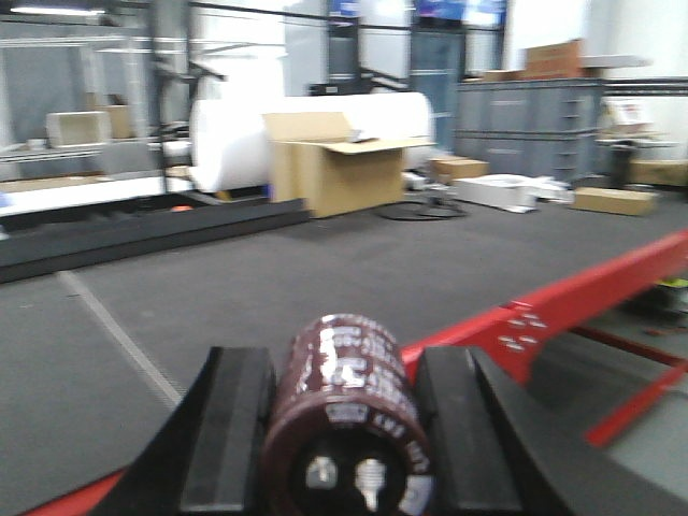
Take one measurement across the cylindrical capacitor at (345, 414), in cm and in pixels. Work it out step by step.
Actual span ≈ 2.7 cm
Opposite edges: (271, 414), (417, 414)
Apparent span = 417 − 271 = 146 px
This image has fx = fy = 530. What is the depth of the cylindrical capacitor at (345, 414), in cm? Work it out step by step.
Depth = focal length × actual span / apparent span = 530 × 2.7 / 146 = 9.8 cm
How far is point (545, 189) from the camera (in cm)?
198.2
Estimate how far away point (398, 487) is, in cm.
9.5
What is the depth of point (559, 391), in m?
2.728
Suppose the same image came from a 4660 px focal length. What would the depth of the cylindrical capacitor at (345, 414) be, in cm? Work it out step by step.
Depth = focal length × actual span / apparent span = 4660 × 2.7 / 146 = 86.2 cm
